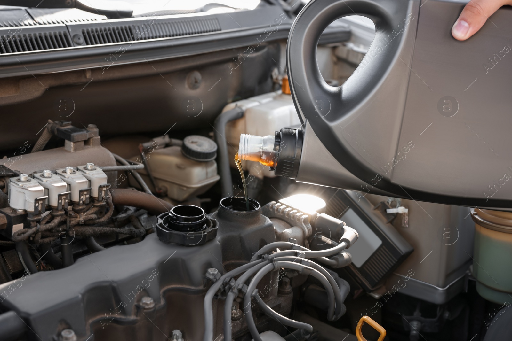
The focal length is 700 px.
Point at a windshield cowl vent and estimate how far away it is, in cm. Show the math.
Location: (149, 31)
Opposite edges: (83, 37), (220, 24)
Apparent span = √((220 - 83)² + (37 - 24)²) = 138 px
Real span ≈ 25.2 cm
Depth = focal length · real span / apparent span = 700 · 25.2 / 138 = 127.8 cm
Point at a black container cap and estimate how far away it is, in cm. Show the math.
Location: (199, 148)
Opposite edges: (181, 144), (216, 151)
Apparent span = √((216 - 181)² + (151 - 144)²) = 36 px
Real span ≈ 7.0 cm
Depth = focal length · real span / apparent span = 700 · 7.0 / 36 = 136.1 cm
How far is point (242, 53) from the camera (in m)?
1.457
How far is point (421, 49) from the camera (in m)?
0.953
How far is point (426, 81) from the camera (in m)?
0.954
